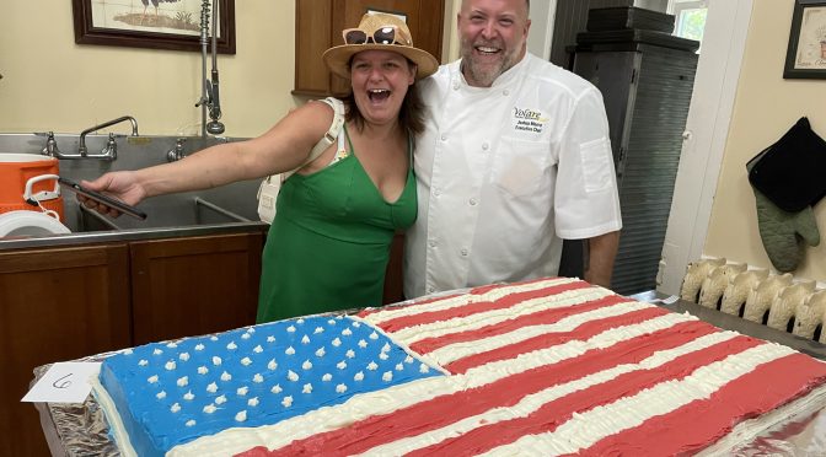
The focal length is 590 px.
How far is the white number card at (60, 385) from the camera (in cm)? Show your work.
Edge pixels: (21, 400), (100, 363)
Physical span ≈ 14.1 cm
Apparent span = √((100 - 21)² + (400 - 363)²) = 87 px
Distance = focal length × physical span / apparent span = 590 × 14.1 / 87 = 95.6 cm
